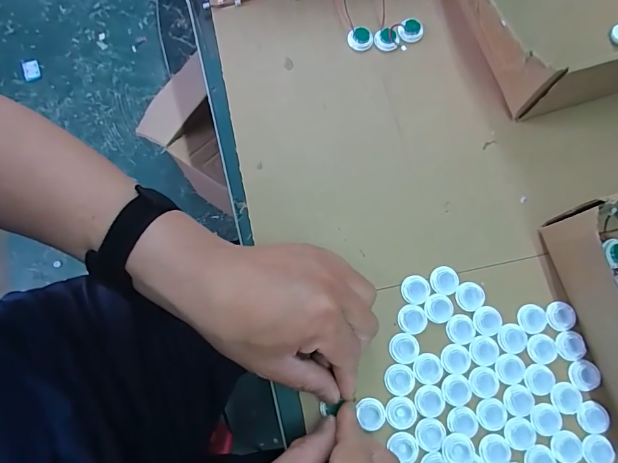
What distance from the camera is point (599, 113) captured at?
363 mm

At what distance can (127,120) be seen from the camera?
44.02 inches

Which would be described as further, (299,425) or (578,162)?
(578,162)

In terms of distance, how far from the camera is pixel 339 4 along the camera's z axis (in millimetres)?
385

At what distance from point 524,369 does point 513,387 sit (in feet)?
0.052

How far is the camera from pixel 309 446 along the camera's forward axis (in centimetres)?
25.9

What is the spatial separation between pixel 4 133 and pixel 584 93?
45.3cm

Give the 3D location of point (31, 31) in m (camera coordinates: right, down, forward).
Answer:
(-0.805, -0.580, 1.189)

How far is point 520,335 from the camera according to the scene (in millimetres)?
315

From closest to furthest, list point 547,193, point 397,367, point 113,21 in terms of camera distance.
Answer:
point 397,367 → point 547,193 → point 113,21

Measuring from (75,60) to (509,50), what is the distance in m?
1.223

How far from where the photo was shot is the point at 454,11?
14.60 inches

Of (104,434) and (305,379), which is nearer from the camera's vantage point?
(305,379)

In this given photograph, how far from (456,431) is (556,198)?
0.692 ft

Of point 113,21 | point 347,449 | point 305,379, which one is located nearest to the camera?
point 347,449

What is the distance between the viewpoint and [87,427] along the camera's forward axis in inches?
13.54

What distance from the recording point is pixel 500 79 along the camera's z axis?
0.352 meters

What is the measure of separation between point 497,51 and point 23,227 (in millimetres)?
392

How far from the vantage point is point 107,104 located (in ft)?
3.739

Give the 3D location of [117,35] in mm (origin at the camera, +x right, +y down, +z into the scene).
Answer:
(-566, -577, 1210)

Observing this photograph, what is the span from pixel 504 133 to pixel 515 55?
0.064 m

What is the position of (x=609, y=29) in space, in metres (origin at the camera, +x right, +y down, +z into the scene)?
(0.279, -0.188, 0.383)

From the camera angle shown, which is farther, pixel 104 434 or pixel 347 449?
pixel 104 434
